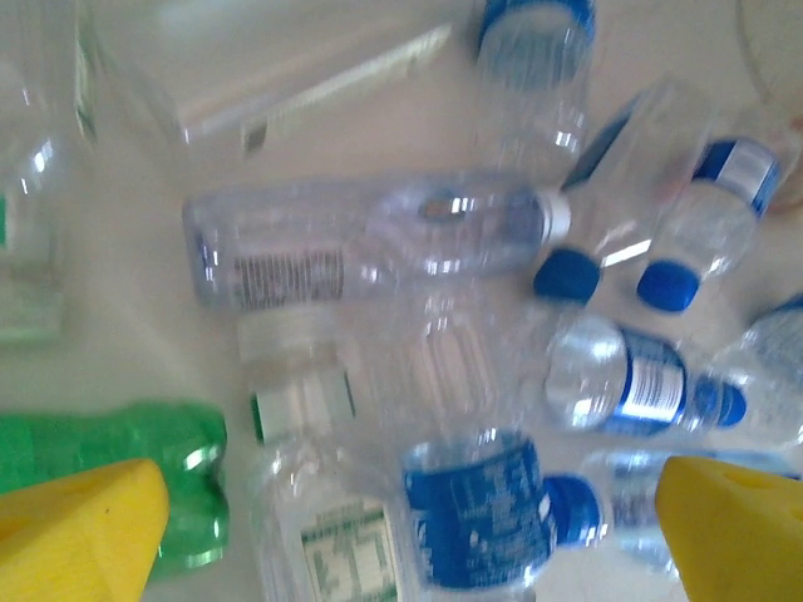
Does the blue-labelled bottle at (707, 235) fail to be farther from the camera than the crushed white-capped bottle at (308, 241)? No
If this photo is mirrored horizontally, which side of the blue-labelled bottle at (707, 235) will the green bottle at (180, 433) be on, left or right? Right
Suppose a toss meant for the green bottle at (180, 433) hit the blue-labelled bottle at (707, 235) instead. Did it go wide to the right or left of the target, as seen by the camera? Right
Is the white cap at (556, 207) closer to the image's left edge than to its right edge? No
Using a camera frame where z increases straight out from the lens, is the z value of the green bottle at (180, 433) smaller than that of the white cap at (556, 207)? Yes
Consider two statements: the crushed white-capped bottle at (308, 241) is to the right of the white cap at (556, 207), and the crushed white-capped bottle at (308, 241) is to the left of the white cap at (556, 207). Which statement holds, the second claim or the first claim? The second claim
